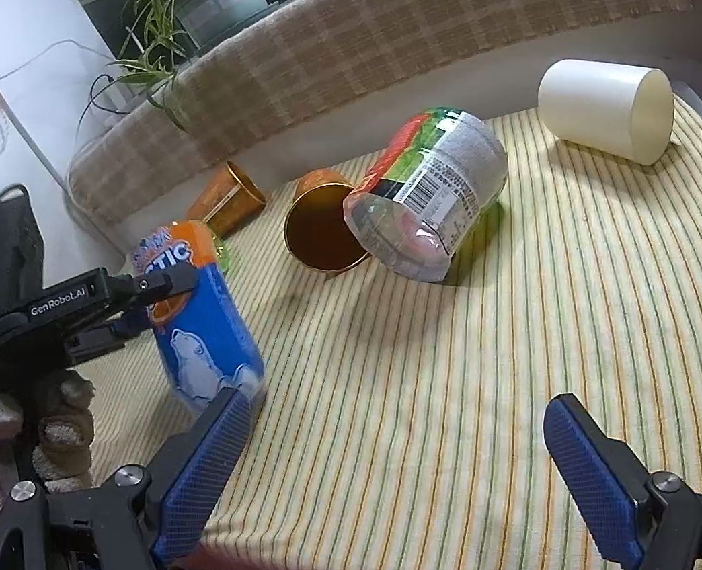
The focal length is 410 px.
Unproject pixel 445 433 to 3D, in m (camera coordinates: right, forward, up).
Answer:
(0.047, 0.198, -0.076)

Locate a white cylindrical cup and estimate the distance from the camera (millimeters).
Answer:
(604, 117), 226 millimeters

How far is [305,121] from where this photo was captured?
455 mm

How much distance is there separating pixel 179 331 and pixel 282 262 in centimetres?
16.4

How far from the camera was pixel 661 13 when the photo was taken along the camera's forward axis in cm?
26.0

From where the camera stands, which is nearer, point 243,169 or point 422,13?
point 422,13

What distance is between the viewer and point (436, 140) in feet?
0.786

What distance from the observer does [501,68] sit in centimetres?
36.2

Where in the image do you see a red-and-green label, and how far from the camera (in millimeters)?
[403,159], 239 millimeters

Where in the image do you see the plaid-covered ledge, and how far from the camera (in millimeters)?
(422, 4), 327 millimeters

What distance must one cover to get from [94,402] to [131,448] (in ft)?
0.406

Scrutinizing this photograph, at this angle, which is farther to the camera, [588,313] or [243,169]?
[243,169]

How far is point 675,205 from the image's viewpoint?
200 millimetres

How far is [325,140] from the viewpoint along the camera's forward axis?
46.9 centimetres

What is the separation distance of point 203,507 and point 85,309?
134 millimetres

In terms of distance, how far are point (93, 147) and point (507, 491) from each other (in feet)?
2.228

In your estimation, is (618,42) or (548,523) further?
(618,42)

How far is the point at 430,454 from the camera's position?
194 mm

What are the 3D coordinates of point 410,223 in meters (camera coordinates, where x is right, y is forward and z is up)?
(0.033, 0.230, 0.035)

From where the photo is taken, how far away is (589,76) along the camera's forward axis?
22.7 cm

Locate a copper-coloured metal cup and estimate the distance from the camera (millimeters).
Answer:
[323, 226], 323 millimeters
